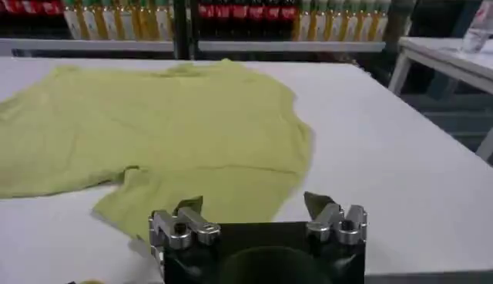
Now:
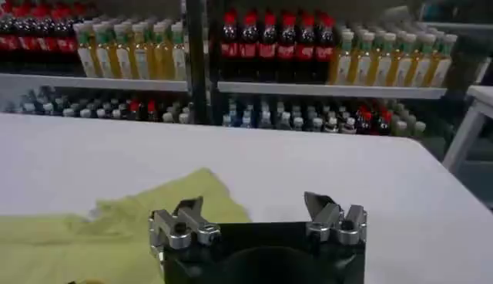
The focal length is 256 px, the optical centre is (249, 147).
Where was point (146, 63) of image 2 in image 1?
[132, 25]
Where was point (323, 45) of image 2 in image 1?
[287, 6]
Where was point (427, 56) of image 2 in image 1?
[369, 15]
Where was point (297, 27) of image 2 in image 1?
out of view
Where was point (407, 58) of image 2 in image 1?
[354, 16]
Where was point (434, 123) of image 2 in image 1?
[378, 72]
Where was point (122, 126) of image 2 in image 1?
[137, 63]
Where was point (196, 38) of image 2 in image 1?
[180, 1]
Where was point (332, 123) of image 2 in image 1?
hidden
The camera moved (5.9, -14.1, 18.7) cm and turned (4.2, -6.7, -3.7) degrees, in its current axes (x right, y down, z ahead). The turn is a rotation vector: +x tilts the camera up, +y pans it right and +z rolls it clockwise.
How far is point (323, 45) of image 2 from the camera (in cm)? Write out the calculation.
In image 1: (287, 6)
Lens distortion: small
Corrected for the turn = (287, 6) rotated by (-4.2, 6.7, 3.7) degrees = (325, 30)
Disparity in y = 30 - 45 = -15 px
Pixels from centre = 30 - 147 = -117 px
Depth = (focal length · move down - pixels from centre · move ahead) / disparity = (256 · (-14.1) - (-117) · 18.7) / (-15) = (-3609.6 - (-2187.9)) / (-15) = -1421.7 / (-15) = 94.8 cm
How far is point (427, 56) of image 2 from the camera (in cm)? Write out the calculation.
In image 1: (369, 15)
Lens distortion: small
Corrected for the turn = (369, 15) rotated by (-4.2, 6.7, 3.7) degrees = (411, 39)
Disparity in y = 39 - 56 = -17 px
Pixels from centre = 39 - 147 = -108 px
Depth = (focal length · move down - pixels from centre · move ahead) / disparity = (256 · (-14.1) - (-108) · 18.7) / (-17) = (-3609.6 - (-2019.6)) / (-17) = -1590 / (-17) = 93.5 cm
